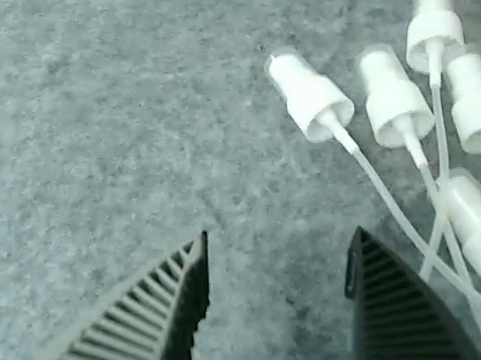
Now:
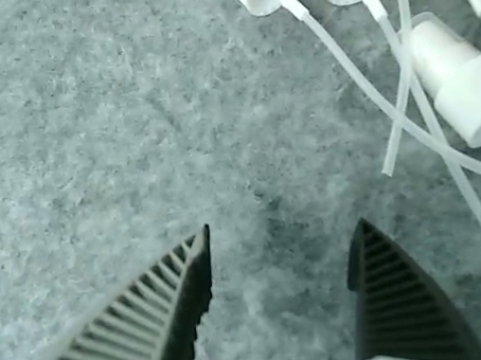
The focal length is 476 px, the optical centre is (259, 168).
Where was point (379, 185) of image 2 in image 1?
hidden
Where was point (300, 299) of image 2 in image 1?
out of view
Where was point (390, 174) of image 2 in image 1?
hidden
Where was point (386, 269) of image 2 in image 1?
on the gripper
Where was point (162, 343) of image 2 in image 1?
on the gripper
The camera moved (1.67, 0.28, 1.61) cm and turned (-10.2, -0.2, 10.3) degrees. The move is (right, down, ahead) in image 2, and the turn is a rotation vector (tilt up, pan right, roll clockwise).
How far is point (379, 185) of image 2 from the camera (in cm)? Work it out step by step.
Same point in image 1: hidden, so can't triangulate
Depth by eye ≈ 14.5 cm
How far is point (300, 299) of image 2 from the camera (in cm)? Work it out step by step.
Same point in image 1: out of view, so can't triangulate
Depth by eye ≈ 14.5 cm
